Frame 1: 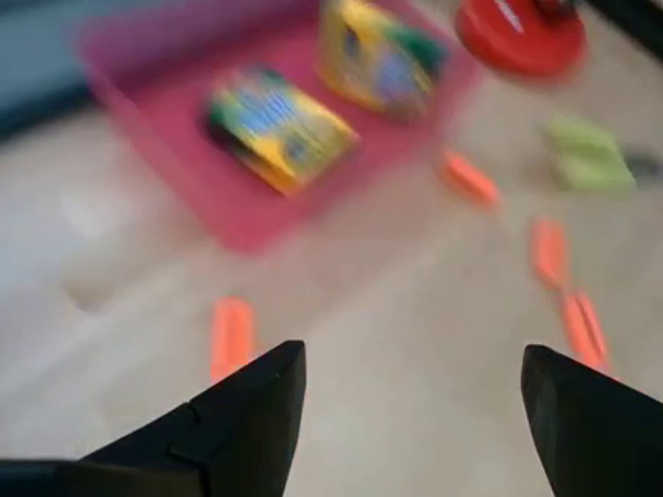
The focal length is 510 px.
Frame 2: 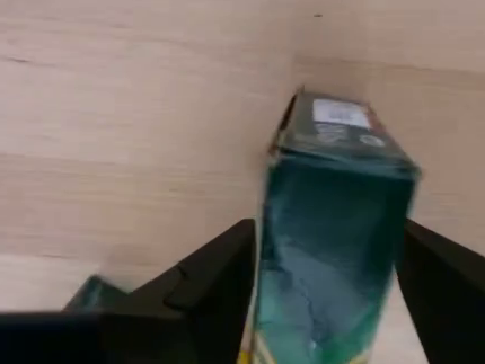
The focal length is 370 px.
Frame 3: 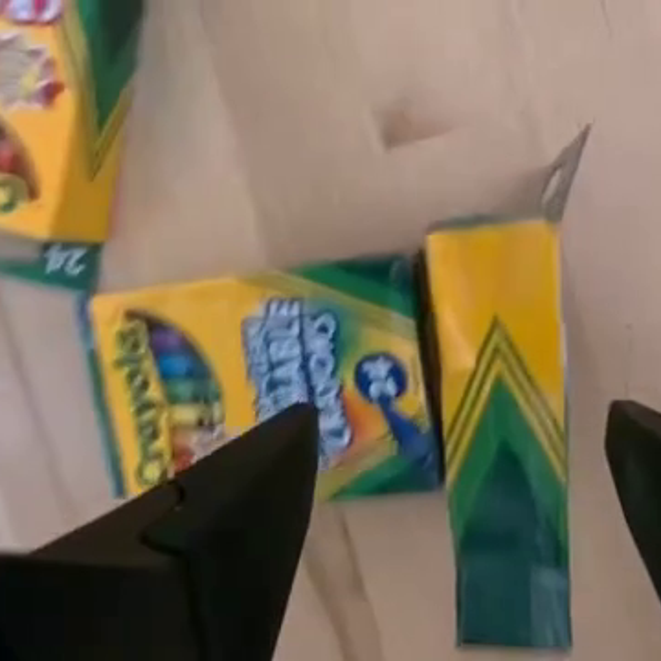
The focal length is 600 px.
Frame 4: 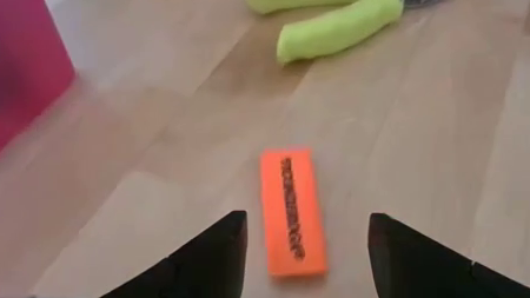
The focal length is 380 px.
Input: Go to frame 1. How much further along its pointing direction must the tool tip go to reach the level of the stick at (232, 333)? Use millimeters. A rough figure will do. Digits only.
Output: 196
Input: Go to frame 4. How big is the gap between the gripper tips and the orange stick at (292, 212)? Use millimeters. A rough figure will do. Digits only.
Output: 34
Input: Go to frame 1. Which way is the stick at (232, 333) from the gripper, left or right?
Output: left
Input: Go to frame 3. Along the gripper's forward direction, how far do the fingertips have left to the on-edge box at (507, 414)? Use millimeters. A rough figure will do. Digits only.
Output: 17
